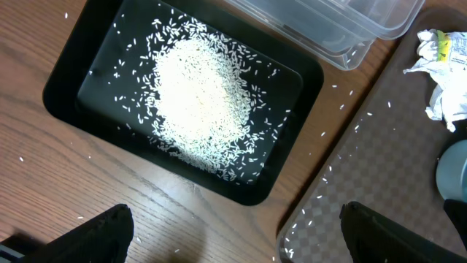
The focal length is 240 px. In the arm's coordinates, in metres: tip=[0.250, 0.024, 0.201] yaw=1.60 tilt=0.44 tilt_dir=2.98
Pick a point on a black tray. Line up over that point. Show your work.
Black tray: pixel (78, 92)
Going straight down, the gripper lands at: (218, 154)
Offset right in the image ~ -0.172 m
Offset up in the image ~ 0.075 m
Image right, in the arm's axes = (cos(yaw), sin(yaw)) = (cos(1.60), sin(1.60)) = (-0.029, 1.000)
Image up, in the arm's axes = (-sin(yaw), cos(yaw)) = (-1.000, -0.029)
Move = offset right * image right + offset up * image up = -0.172 * (-0.029, 1.000) + 0.075 * (-1.000, -0.029) = (-0.070, -0.174) m
Goal = tip + move = (0.250, 0.024) + (-0.070, -0.174) = (0.180, -0.150) m
Distance to move = sqrt((-0.070)**2 + (-0.174)**2) = 0.188 m
Already lined up (within 0.02 m)? 0.188 >= 0.02, so no
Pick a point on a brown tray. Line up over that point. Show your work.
Brown tray: pixel (376, 172)
Going straight down, the gripper lands at: (218, 154)
Offset right in the image ~ 0.213 m
Offset up in the image ~ -0.023 m
Image right, in the arm's axes = (cos(yaw), sin(yaw)) = (cos(1.60), sin(1.60)) = (-0.029, 1.000)
Image up, in the arm's axes = (-sin(yaw), cos(yaw)) = (-1.000, -0.029)
Move = offset right * image right + offset up * image up = 0.213 * (-0.029, 1.000) + (-0.023) * (-1.000, -0.029) = (0.017, 0.214) m
Goal = tip + move = (0.250, 0.024) + (0.017, 0.214) = (0.267, 0.238) m
Distance to move = sqrt(0.017**2 + 0.214**2) = 0.215 m
Already lined up (within 0.02 m)? 0.215 >= 0.02, so no
